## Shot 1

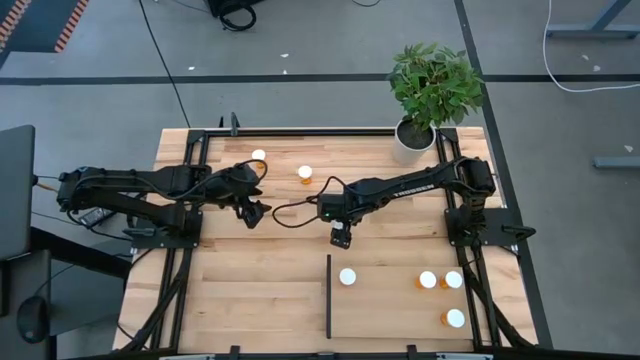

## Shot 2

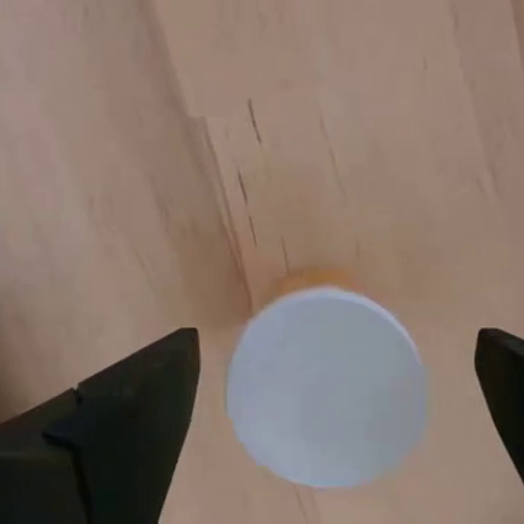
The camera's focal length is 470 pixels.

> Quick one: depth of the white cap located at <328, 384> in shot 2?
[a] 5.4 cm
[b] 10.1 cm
[b]
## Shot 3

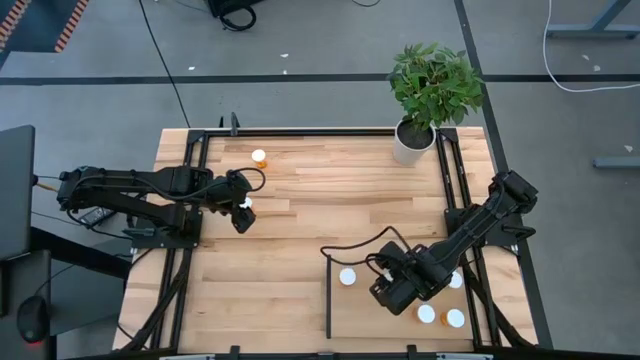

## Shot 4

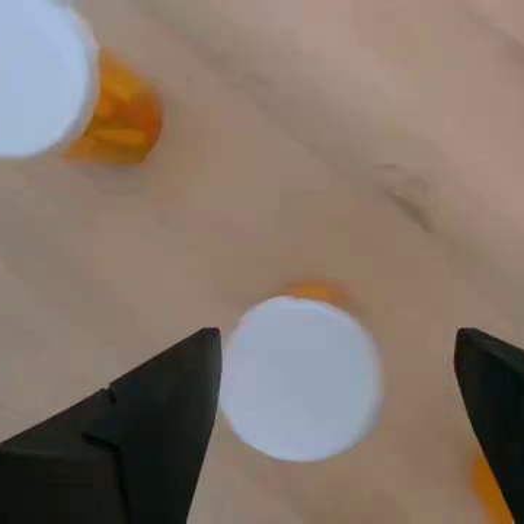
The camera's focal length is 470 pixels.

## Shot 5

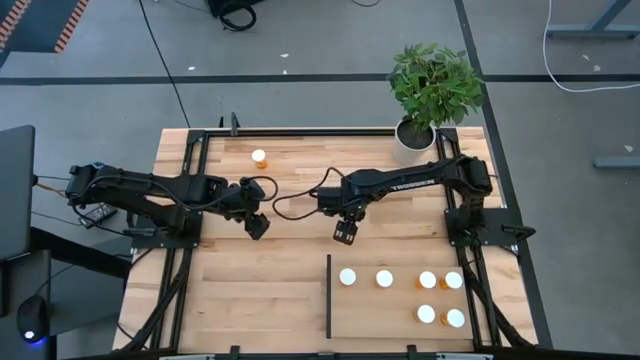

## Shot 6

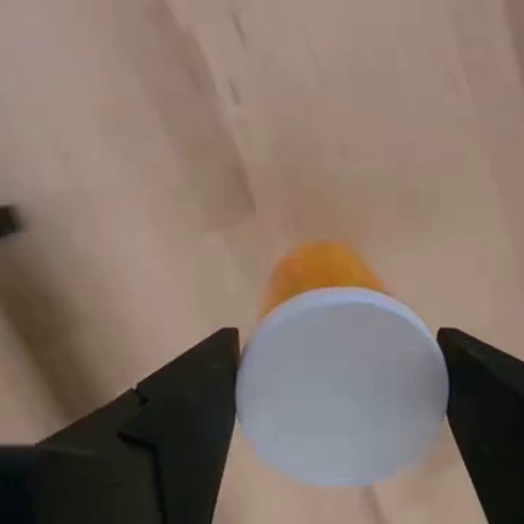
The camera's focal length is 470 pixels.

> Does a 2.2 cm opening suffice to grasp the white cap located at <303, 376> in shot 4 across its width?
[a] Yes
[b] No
[b]
